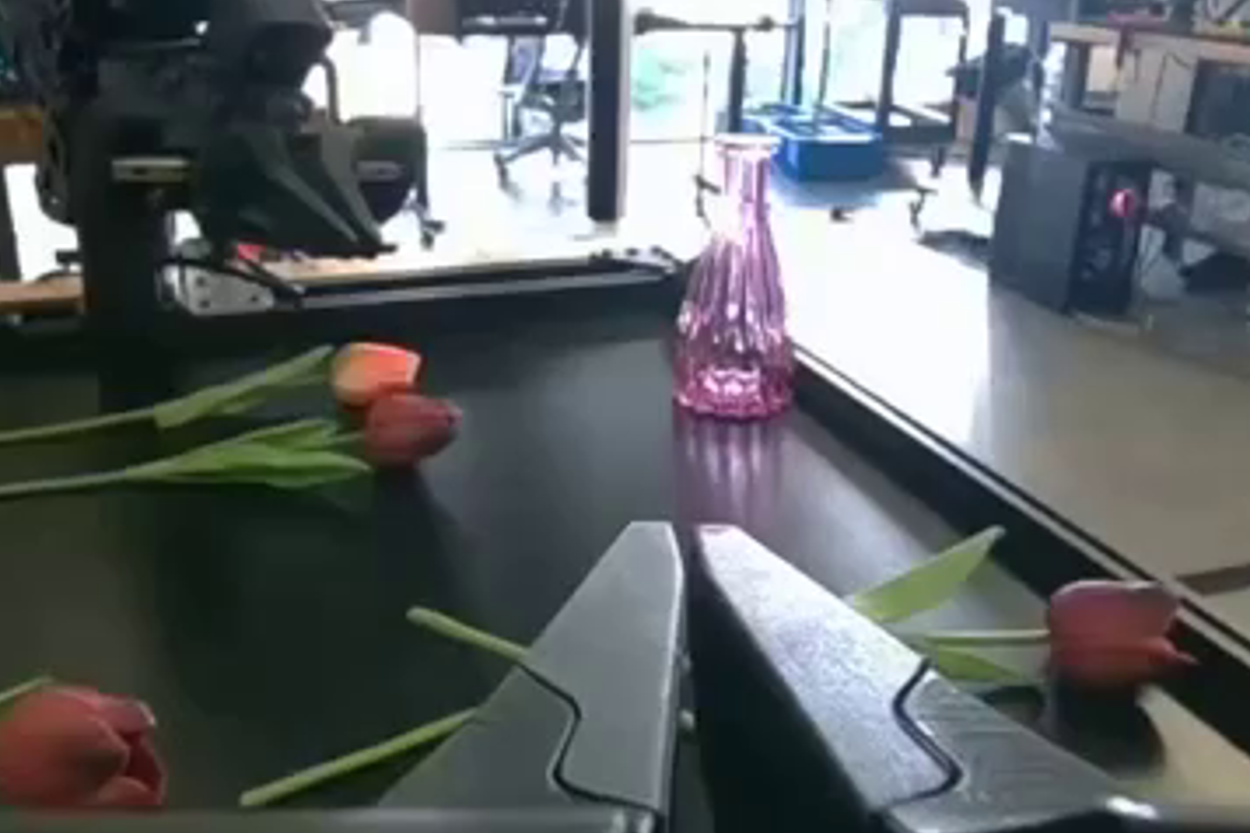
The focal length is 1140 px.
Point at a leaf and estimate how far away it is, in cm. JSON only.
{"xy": [933, 579], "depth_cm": 42.8}
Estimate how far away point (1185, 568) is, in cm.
211.0
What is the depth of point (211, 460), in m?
0.54
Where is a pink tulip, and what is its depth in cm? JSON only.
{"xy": [1111, 621], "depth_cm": 38.7}
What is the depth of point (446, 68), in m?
4.68
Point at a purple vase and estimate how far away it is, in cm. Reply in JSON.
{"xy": [730, 365], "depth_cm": 61.4}
